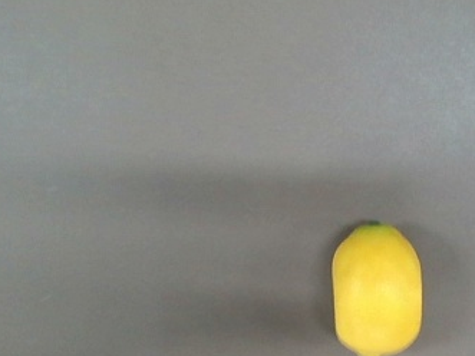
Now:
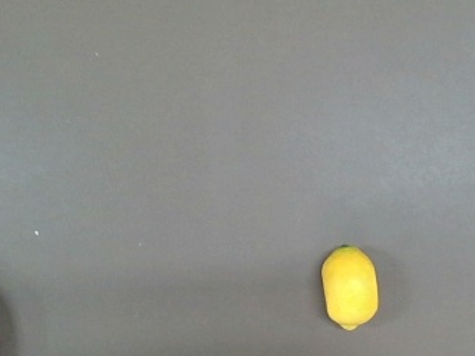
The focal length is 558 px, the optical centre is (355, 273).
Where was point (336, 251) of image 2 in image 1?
[359, 232]
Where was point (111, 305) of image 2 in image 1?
[9, 279]
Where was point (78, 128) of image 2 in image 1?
out of view
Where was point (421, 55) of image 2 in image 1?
out of view
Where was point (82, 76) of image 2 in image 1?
out of view
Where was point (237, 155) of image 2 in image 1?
[206, 54]
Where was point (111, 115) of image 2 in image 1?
out of view
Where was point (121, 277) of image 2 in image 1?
[23, 239]
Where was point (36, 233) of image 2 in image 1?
out of view
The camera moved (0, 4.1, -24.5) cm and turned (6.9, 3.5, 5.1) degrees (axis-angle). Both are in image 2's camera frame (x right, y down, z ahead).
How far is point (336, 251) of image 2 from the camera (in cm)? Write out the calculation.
Same point in image 1: (359, 232)
Lens distortion: small
Corrected for the turn = (359, 232) rotated by (-6.9, -3.5, -5.1) degrees = (324, 301)
Parallax in y = 301 - 251 = 50 px
Pixels from centre = 301 - 273 = 28 px
Depth = (focal length * move down - pixels from centre * move ahead) / parallax = (558 * 4.1 - 28 * (-24.5)) / 50 = (2287.8 - (-686)) / 50 = 2973.8 / 50 = 59.5 cm
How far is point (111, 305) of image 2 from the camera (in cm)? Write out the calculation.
Same point in image 1: (9, 279)
Lens distortion: small
Corrected for the turn = (9, 279) rotated by (-6.9, -3.5, -5.1) degrees = (-40, 382)
Parallax in x = -40 - 111 = -151 px
Pixels from centre = -40 - 355 = -395 px
Depth = (focal length * move right - pixels from centre * move ahead) / parallax = (558 * 0 - (-395) * (-24.5)) / (-151) = (0 - 9677.5) / (-151) = -9677.5 / (-151) = 64.1 cm
